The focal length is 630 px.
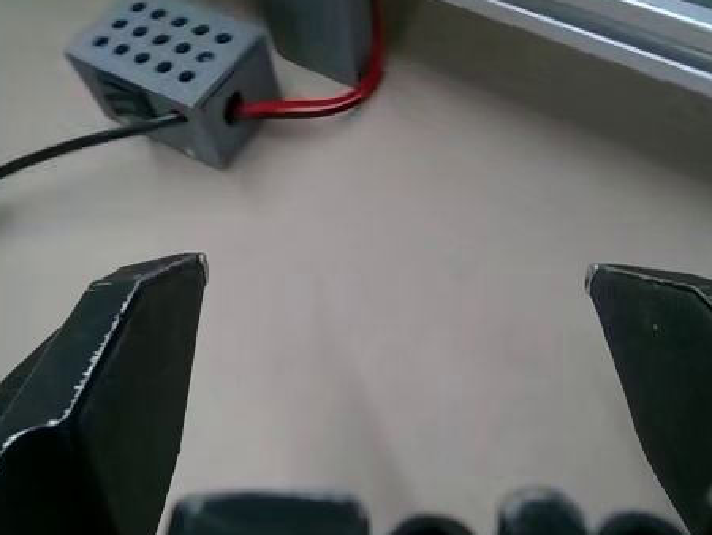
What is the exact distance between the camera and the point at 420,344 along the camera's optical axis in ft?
0.59

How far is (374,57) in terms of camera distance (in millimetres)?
234

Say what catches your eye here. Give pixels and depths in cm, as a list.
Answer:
- small perforated box (173,75): 20.1 cm

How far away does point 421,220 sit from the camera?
0.20 meters

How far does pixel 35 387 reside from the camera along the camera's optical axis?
61 millimetres

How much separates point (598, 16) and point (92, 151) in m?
0.18

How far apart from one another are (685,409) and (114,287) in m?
0.07

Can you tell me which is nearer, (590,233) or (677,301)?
(677,301)

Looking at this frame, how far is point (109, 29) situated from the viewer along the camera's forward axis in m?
0.21

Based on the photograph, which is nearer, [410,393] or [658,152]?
[410,393]

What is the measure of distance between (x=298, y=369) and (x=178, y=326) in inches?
3.75

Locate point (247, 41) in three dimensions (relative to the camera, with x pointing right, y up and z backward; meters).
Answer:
(-0.036, 0.076, -0.207)

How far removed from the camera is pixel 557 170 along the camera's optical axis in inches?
8.12

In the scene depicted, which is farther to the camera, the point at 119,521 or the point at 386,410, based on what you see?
the point at 386,410

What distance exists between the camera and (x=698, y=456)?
76 millimetres

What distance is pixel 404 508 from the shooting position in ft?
0.51

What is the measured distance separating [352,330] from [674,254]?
0.10 meters

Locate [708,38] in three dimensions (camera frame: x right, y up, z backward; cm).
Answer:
(8.4, 5.5, -14.7)
